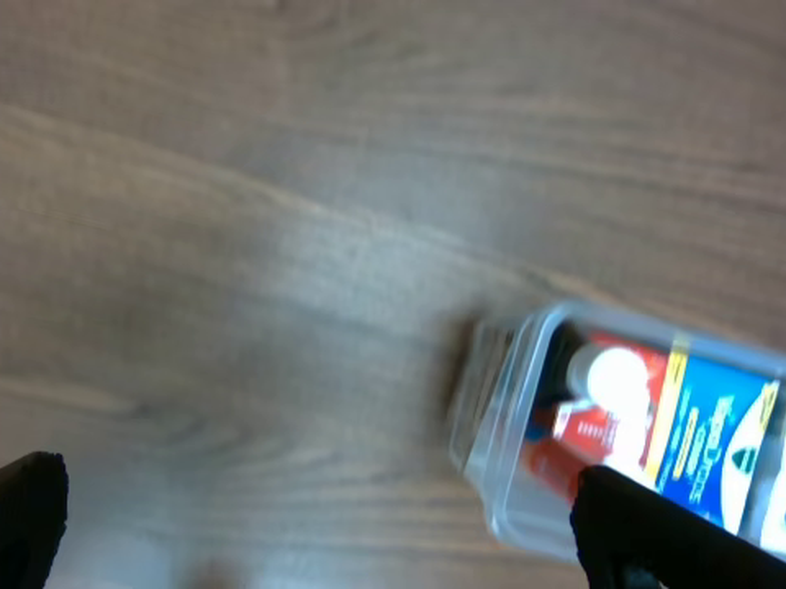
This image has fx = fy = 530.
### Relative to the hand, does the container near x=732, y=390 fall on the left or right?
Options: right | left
right

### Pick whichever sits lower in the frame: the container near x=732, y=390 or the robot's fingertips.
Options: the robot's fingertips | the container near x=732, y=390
the robot's fingertips

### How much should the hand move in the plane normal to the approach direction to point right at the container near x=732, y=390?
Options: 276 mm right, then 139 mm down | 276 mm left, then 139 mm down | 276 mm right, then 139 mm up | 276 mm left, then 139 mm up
276 mm right, then 139 mm down

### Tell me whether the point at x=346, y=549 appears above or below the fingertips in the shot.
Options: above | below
below

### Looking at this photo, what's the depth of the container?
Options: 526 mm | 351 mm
351 mm

